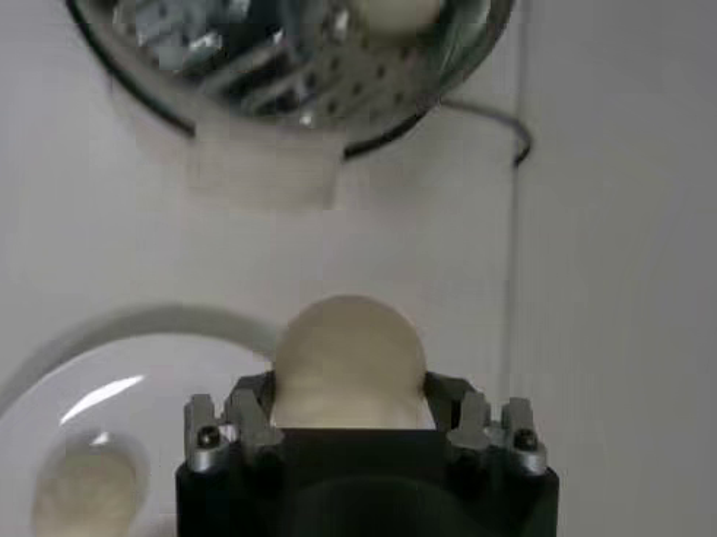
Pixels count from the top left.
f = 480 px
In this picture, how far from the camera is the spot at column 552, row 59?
53.9 centimetres
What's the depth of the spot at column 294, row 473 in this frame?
13.9 centimetres
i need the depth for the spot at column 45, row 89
40.5 centimetres
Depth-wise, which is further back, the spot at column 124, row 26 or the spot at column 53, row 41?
the spot at column 53, row 41
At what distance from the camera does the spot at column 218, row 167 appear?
26.1 centimetres
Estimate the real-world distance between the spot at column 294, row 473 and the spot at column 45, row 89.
43.1 centimetres
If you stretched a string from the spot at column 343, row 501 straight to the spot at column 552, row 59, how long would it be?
55.0 centimetres
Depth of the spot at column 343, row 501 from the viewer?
12.6 centimetres
